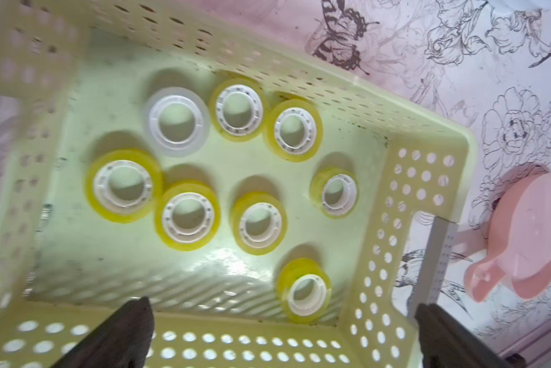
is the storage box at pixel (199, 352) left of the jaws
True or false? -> True
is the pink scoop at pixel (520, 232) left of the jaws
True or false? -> False
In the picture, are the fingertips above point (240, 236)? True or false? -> False.
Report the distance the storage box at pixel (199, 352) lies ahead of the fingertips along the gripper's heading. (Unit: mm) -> The storage box at pixel (199, 352) is 70 mm ahead.
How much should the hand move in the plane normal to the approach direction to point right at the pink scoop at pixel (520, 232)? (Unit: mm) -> To center the pink scoop at pixel (520, 232) on the tool axis, the gripper moves 288 mm to the right and 149 mm down.
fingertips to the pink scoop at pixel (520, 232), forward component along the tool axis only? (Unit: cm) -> That'd be 21.1 cm.
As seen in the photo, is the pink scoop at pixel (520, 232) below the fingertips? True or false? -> False.
